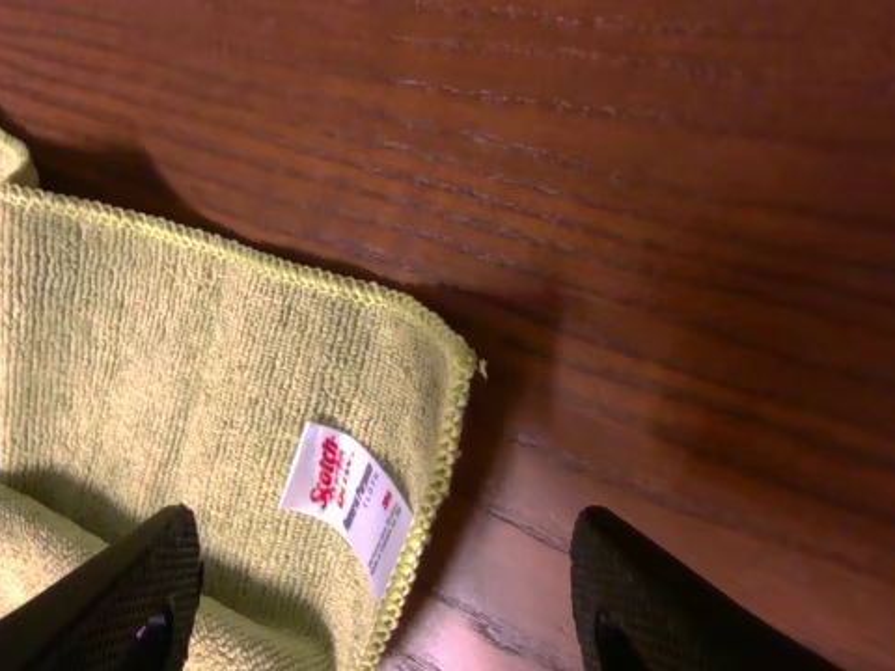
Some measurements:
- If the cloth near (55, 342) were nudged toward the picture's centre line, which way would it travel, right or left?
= right
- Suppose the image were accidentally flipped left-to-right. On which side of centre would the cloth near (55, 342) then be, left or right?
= right
